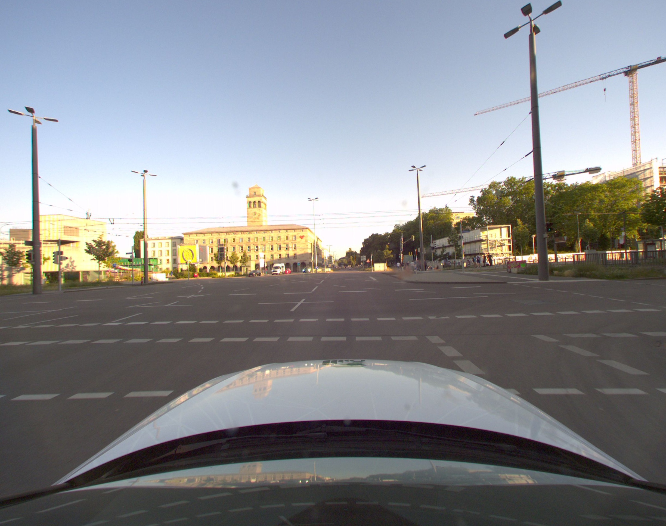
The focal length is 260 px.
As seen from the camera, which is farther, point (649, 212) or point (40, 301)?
point (649, 212)

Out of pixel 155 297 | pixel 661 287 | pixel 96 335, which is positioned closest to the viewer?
pixel 96 335

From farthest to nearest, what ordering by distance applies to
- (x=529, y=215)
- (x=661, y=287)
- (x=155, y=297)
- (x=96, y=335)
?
1. (x=529, y=215)
2. (x=155, y=297)
3. (x=661, y=287)
4. (x=96, y=335)

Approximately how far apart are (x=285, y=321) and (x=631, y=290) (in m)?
12.9

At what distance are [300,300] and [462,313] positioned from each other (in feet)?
20.2

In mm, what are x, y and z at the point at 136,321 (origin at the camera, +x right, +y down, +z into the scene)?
(-5816, 1702, 8005)

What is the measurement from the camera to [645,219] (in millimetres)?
21612

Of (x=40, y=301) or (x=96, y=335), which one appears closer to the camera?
(x=96, y=335)

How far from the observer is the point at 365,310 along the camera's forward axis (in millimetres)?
8281

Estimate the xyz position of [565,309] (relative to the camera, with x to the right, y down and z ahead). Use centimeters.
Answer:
(649, 128, 719)

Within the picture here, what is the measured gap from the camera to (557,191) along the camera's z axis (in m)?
64.4

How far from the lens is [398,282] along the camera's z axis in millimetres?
17602

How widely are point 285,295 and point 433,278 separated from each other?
34.8ft

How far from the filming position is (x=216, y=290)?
703 inches

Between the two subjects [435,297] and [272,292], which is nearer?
[435,297]

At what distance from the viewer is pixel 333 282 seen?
19.7m

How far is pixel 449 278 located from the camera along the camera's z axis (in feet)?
55.8

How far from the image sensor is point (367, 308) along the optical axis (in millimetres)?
8624

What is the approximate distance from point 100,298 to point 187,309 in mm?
10234

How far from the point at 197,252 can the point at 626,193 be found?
99.0 meters

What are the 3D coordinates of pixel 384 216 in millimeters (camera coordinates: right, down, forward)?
(5938, -5249, 29822)

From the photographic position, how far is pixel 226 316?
818 centimetres

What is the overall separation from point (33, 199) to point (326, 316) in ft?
93.5
